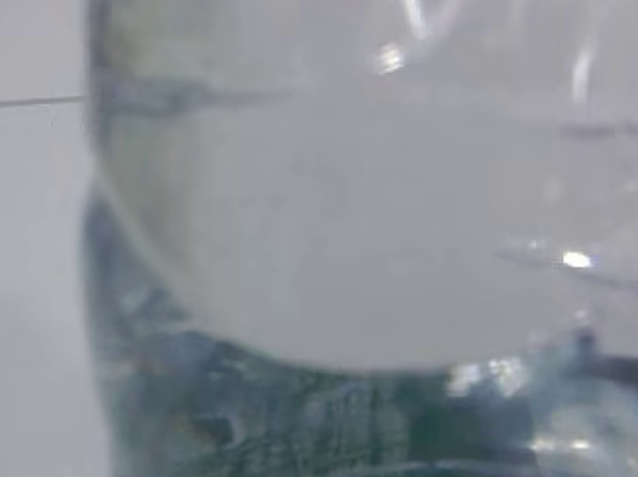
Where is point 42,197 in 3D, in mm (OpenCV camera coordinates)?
(-81, -12, 297)

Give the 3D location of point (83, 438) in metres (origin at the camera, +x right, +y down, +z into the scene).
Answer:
(-0.052, 0.044, 0.223)

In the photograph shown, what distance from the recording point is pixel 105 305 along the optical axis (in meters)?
0.258

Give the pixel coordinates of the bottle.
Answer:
[426,277]

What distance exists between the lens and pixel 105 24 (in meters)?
0.376

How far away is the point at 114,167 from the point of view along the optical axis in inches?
12.16

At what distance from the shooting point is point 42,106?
33.9 cm

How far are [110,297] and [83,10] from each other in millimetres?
175

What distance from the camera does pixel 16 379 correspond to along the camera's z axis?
0.780ft

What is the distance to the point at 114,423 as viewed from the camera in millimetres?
225

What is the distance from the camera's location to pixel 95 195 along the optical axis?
296mm

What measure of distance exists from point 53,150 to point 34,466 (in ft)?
0.420

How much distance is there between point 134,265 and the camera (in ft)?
0.892
